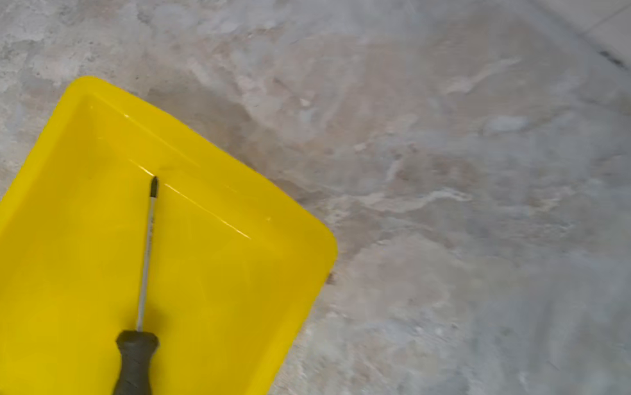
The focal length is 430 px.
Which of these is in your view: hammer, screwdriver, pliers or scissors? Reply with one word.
Screwdriver
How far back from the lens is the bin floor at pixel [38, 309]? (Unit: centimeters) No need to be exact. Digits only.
25
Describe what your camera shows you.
A screwdriver with its tip pointing up the image lies in a shallow yellow tray at the lower left. The tray sits on a grey and beige marbled surface, which fills the rest of the view.
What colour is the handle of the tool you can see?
The handle is dark, close to black.
